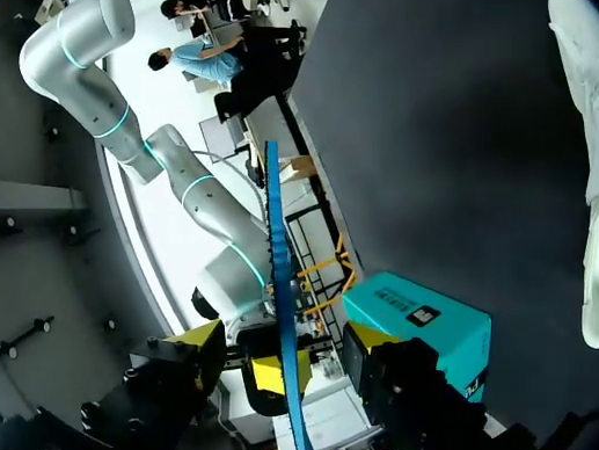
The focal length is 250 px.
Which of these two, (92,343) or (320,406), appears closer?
(92,343)

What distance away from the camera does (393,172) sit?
0.49 meters

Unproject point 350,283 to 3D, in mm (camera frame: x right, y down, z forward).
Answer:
(603, 682, 2778)

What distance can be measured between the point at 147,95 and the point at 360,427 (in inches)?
203.57

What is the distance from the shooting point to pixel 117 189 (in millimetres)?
2424

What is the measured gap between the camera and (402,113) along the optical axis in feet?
1.24

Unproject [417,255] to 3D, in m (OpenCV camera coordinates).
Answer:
(0.270, 0.068, 0.509)

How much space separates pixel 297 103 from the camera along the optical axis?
82.8 centimetres

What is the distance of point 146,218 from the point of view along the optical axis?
9.211 ft

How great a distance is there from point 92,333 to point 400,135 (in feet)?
10.63

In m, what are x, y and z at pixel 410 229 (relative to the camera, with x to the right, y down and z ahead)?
(0.245, 0.008, 0.501)

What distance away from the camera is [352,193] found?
2.376ft

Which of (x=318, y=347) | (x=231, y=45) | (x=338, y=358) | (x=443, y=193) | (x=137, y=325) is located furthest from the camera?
(x=338, y=358)

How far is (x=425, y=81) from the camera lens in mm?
291

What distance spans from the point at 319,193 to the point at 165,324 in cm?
264.9

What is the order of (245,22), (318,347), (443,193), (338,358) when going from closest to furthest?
(318,347) → (443,193) → (245,22) → (338,358)

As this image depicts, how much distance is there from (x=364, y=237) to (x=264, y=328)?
57.0cm

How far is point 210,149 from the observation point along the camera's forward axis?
280.7 centimetres

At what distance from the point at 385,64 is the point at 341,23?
0.496 feet

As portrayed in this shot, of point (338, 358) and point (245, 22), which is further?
point (338, 358)

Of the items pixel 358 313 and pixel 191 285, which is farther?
pixel 191 285

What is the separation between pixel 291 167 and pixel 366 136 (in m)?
2.04

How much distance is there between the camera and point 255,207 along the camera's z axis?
3.04 metres
